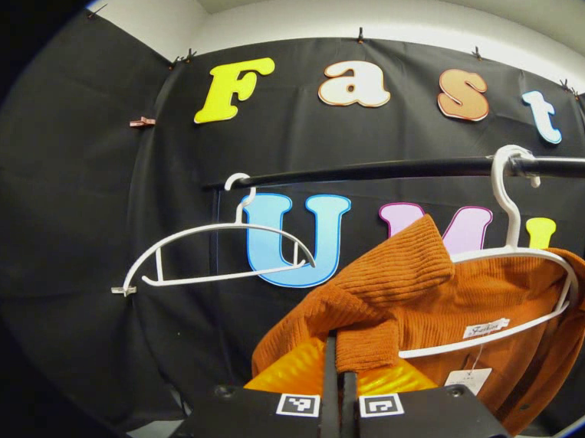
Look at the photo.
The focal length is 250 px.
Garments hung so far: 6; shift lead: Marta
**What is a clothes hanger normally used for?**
It is used to hang up clothes so they stay neat and don't crease.

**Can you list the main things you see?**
Hangers, a garment, a rail, colourful letters, black cloth

**How far away does the black rail at (388, 169) sit from the point where this was shot?**
Around 21.5 cm

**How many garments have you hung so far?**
6 garments

**What is the depth value of the orange ribbed jacket at (486, 305)?**
Around 14.9 cm

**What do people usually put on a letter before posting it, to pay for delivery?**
A postage stamp

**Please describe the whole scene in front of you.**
A dark rail runs in front of a black cloth backdrop decorated with big colourful letters. One white hanger on it is empty, while another holds an orange ribbed garment. My gripper, with black-and-white markers on it, is at the garment.

